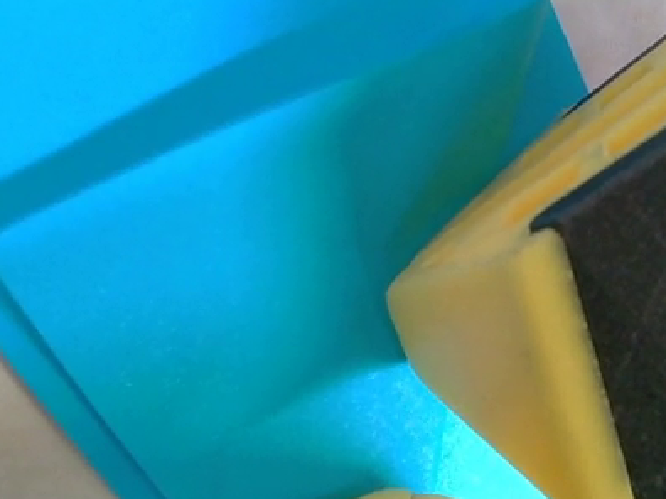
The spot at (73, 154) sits 72 mm from the camera.
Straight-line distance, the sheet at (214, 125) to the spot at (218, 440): 37 mm.
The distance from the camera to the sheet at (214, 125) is 80 mm.
